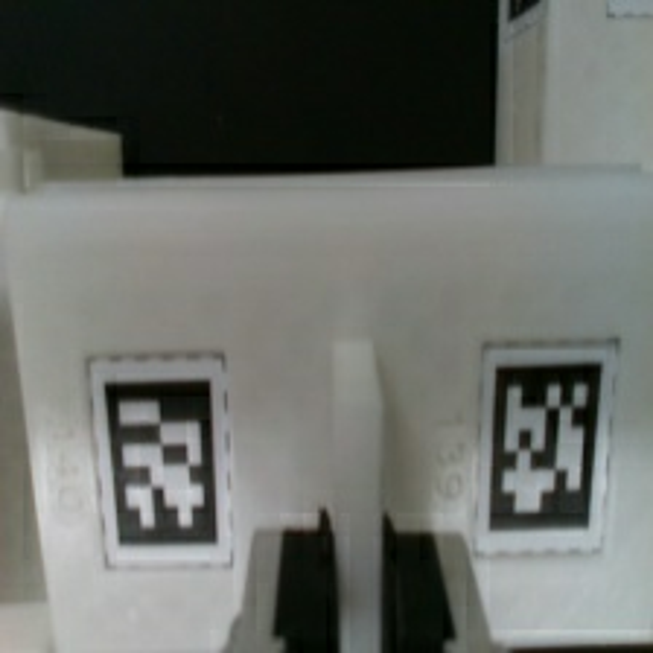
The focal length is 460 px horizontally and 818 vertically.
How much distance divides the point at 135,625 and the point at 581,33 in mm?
128

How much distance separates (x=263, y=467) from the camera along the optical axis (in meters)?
0.083

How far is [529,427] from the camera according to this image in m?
0.082

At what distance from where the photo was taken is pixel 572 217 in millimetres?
76

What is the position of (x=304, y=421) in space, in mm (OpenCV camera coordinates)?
(-5, 10, 81)

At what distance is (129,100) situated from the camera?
141 mm

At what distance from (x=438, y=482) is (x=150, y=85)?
0.110 m

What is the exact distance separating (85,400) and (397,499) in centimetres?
5.6

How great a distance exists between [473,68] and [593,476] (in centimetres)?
8.9

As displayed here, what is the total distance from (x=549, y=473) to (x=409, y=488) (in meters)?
0.025

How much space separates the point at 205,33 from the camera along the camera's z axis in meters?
0.141

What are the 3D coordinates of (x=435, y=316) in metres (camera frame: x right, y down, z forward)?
(0.018, 0.000, 0.078)

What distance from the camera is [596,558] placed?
0.086 metres

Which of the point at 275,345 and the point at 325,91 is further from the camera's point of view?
the point at 325,91

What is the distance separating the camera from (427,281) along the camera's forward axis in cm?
7.7

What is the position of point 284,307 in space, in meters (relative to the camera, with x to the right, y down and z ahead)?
(-0.008, -0.001, 0.078)

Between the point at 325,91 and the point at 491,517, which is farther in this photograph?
the point at 325,91

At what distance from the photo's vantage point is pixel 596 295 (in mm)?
78

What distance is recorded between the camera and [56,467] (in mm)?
83

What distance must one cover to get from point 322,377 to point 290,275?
0.45 inches

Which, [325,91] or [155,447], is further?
[325,91]
